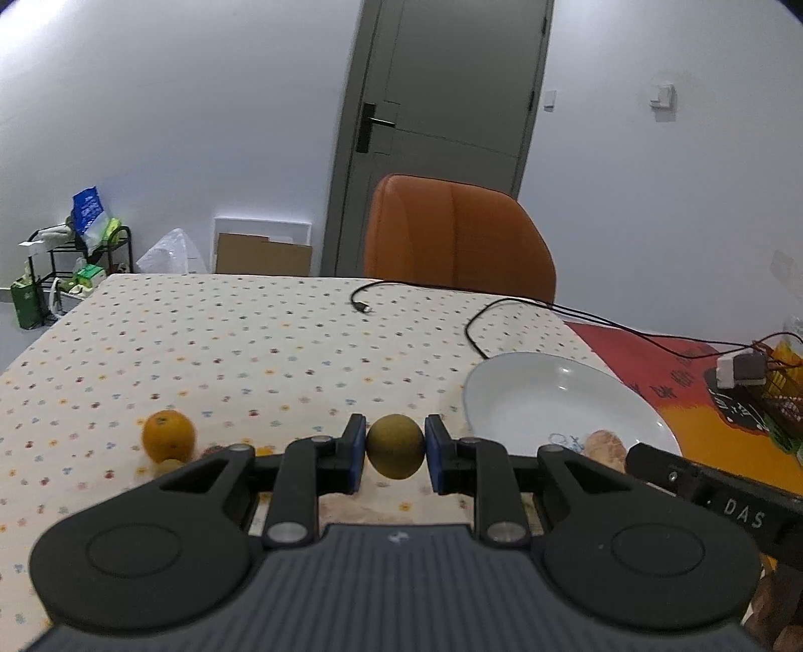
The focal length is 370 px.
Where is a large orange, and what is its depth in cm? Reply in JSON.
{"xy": [168, 433], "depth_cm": 19.9}
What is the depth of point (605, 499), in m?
0.06
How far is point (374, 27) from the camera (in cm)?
122.5
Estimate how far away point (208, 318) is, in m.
0.39
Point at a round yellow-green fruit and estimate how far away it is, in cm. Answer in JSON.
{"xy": [394, 442], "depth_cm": 12.8}
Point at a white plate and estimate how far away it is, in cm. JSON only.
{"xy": [525, 401], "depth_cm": 33.0}
